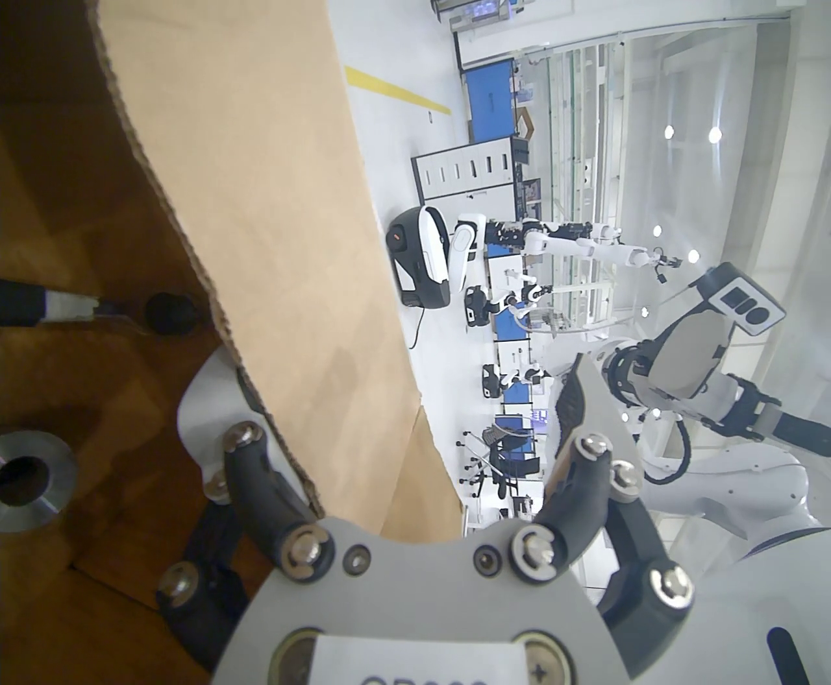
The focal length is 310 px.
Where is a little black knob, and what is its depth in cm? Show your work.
Location: (170, 313)
Edge pixels: (170, 335), (176, 295)
Span in pixels = √((176 − 170)² + (335 − 295)²) = 40 px
Physical span ≈ 2.5 cm
Depth = focal length × physical span ÷ span in pixels = 310 × 2.5 ÷ 40 = 19.4 cm
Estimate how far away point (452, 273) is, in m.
2.254
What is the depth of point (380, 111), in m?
2.194
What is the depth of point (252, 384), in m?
0.083
